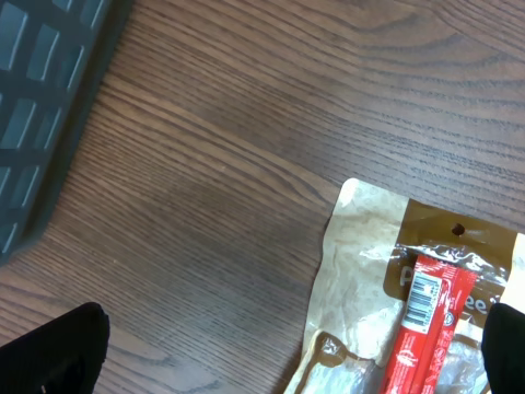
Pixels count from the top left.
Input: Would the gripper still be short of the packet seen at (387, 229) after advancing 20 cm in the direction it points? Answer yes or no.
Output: no
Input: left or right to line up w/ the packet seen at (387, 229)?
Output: My answer: right.
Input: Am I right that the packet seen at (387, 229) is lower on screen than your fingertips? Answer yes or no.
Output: No.
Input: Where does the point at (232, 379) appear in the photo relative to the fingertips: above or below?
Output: The point at (232, 379) appears below the fingertips in the photo.
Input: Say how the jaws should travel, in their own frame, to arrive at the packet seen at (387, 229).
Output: It's 6.6 cm right, 5.1 cm down and 13.3 cm forward.
